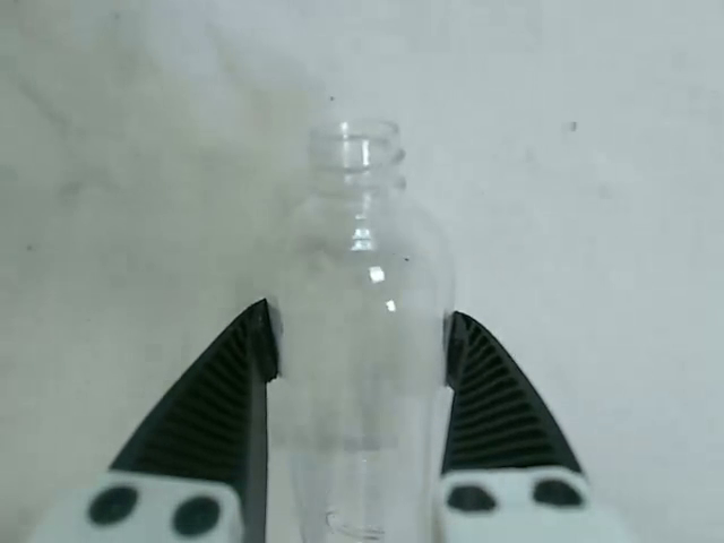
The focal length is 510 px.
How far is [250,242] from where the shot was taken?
0.142 meters

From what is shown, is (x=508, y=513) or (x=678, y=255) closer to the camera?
(x=508, y=513)

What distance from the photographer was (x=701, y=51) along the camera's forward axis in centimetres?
12.9

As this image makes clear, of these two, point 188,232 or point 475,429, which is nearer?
point 475,429

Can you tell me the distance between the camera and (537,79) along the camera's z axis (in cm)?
13.0

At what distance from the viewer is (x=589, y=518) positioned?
0.073 metres

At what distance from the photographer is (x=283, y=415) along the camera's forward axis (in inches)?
5.94

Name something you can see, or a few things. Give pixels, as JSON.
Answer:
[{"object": "clear bottle", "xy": [363, 243]}]

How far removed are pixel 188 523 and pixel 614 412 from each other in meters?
0.135

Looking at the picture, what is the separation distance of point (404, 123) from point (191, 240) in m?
0.067

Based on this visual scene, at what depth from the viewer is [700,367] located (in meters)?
0.156

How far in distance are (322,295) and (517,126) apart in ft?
0.225

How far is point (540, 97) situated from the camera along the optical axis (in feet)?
0.432

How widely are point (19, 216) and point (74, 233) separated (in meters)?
0.015

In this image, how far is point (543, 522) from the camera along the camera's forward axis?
0.237ft

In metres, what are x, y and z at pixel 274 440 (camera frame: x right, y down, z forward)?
(-0.030, 0.051, 0.154)

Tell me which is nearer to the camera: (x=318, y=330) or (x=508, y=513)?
(x=508, y=513)

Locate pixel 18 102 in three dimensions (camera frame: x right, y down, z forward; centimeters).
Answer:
(-9.2, -4.4, 13.1)
